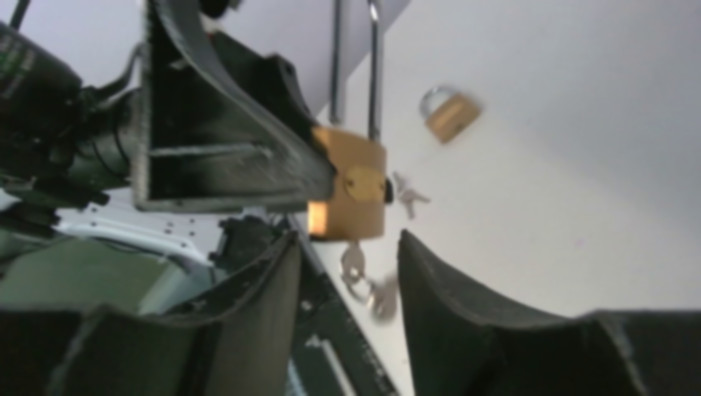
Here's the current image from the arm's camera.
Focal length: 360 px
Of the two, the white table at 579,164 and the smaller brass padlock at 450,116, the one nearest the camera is the white table.
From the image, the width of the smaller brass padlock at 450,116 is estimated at 2.7 inches.
